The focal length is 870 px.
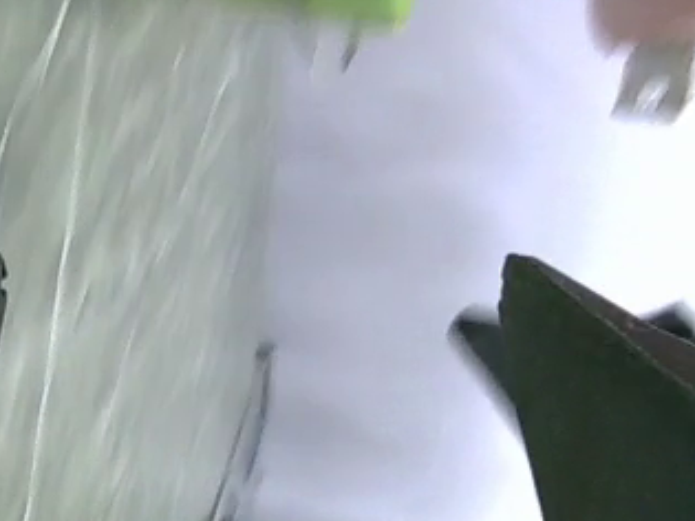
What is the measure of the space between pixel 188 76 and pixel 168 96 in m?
0.025

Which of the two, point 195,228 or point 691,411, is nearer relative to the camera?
point 691,411

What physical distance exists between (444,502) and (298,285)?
26.8 cm

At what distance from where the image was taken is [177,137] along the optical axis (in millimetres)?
341

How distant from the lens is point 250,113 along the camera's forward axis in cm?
51.5

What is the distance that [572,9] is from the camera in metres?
0.636

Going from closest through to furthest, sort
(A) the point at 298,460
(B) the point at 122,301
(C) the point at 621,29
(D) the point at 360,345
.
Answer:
(B) the point at 122,301 < (C) the point at 621,29 < (D) the point at 360,345 < (A) the point at 298,460

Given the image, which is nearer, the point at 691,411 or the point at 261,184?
the point at 691,411

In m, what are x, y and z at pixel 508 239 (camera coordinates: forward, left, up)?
(0.730, -0.132, 0.019)

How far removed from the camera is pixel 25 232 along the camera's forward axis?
0.206 metres

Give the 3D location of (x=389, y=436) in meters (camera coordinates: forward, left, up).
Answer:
(0.837, -0.038, -0.163)

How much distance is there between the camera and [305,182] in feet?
2.355

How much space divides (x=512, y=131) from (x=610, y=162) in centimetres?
8.0

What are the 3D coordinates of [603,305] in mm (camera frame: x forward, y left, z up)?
(119, -34, -6)

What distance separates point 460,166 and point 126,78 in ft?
1.535

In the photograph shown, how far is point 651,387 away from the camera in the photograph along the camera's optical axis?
92 millimetres

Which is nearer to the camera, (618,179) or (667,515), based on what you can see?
(667,515)

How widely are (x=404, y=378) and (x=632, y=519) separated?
711mm

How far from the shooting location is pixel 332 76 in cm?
67.2

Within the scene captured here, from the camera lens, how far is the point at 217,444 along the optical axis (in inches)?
23.40

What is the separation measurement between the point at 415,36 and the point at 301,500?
47.8cm

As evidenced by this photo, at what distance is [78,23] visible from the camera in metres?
0.214

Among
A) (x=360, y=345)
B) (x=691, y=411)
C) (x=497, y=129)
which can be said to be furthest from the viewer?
(x=360, y=345)
